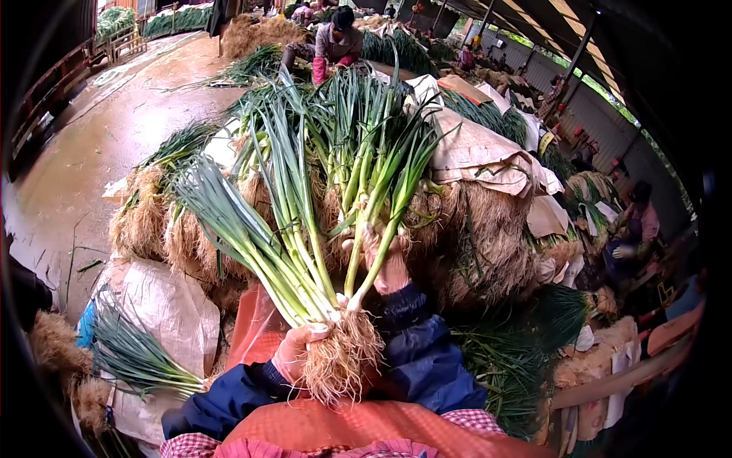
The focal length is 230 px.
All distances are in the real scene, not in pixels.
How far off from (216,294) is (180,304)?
16.0 centimetres

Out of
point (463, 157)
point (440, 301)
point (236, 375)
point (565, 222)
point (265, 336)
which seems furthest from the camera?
point (565, 222)

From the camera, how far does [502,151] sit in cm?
50.8

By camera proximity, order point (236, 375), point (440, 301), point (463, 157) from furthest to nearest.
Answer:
point (440, 301), point (463, 157), point (236, 375)

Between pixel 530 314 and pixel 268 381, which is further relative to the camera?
pixel 530 314

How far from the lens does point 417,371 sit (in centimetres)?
27.3

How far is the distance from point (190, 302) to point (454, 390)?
85.5 centimetres

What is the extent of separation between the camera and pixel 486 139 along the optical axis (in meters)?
0.563

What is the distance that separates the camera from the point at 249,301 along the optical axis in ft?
1.483

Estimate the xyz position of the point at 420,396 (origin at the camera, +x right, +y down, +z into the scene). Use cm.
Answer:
(9.5, 28.5, 28.0)

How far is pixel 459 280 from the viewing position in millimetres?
558

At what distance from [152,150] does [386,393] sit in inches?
63.97

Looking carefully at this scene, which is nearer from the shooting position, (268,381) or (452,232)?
(268,381)

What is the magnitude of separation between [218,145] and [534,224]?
1.832m

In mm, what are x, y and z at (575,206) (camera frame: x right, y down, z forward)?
(2566, -115, 1888)

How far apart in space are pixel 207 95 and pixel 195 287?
1.671 m

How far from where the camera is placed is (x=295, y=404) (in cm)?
21.0

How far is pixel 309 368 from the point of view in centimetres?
23.3

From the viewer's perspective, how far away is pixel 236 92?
156.9cm

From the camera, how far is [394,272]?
0.325m

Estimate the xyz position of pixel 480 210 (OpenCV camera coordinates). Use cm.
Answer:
(29.0, -1.2, 51.1)

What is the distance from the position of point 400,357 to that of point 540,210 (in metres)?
1.592

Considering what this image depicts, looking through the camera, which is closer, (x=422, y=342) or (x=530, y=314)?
(x=422, y=342)
